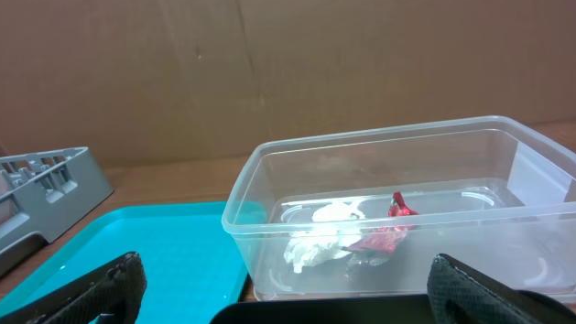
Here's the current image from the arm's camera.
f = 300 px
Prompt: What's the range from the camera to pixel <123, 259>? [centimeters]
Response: Roughly 8.5 cm

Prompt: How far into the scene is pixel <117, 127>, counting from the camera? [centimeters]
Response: Roughly 67.7 cm

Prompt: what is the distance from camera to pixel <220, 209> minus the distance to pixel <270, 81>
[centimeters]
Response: Roughly -11.7 cm

